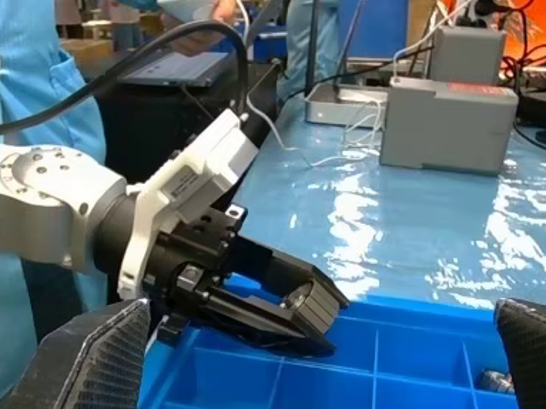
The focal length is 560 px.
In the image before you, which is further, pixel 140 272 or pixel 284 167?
pixel 284 167

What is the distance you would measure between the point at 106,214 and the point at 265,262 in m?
0.09

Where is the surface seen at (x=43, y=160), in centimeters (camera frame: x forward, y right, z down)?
(28.9, -12.0, -2.3)

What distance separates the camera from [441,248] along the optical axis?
1.896ft

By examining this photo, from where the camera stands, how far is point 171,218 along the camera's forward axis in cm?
27.5

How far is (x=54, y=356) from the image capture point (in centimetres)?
7.2

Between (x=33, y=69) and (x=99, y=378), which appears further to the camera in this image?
(x=33, y=69)

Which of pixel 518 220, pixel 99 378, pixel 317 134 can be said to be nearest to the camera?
pixel 99 378

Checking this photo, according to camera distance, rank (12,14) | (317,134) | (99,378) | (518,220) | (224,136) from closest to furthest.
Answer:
(99,378) < (224,136) < (12,14) < (518,220) < (317,134)

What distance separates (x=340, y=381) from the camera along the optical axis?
0.32 meters

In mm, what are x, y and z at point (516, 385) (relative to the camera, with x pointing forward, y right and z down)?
(96, 43, 32)

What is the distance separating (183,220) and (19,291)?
27.8 centimetres

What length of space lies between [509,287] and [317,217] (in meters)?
0.22

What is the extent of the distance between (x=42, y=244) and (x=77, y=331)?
22.6 cm

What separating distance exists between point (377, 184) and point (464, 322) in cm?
42.2

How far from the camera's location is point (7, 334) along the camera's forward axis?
477 mm

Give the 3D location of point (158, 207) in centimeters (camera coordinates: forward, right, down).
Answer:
(26.6, -5.5, 0.2)

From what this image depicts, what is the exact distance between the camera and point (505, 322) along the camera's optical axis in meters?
0.10

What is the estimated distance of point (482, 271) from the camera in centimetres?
53.5

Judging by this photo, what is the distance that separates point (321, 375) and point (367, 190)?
0.44 meters

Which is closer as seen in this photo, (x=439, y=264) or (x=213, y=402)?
(x=213, y=402)

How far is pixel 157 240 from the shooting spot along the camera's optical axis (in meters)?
0.28

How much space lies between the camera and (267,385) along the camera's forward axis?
320mm
